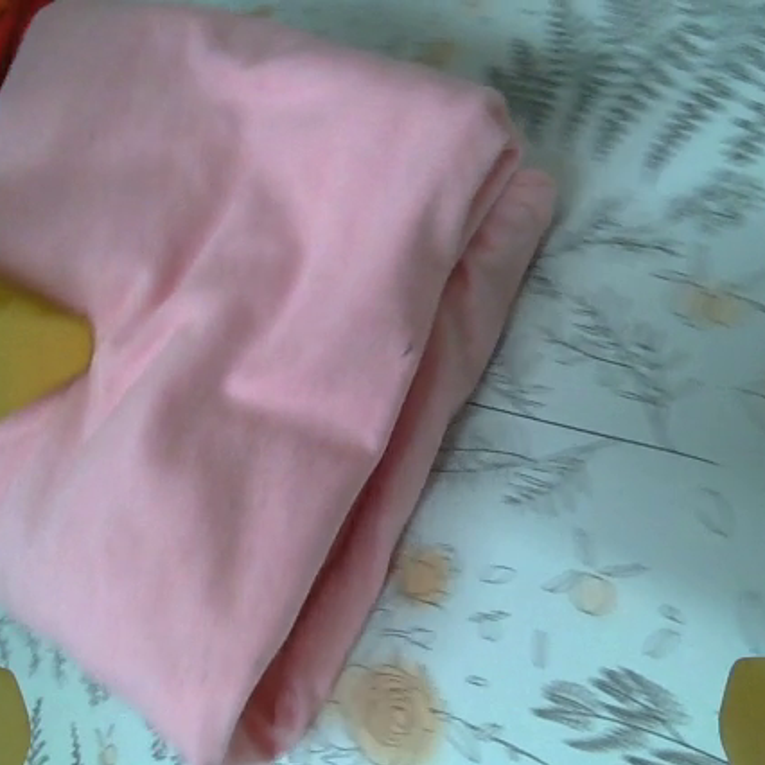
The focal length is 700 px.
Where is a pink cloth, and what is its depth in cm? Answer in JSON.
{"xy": [291, 223], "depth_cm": 18.5}
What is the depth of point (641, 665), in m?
0.157
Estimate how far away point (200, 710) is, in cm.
17.1
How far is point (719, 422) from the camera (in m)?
0.162
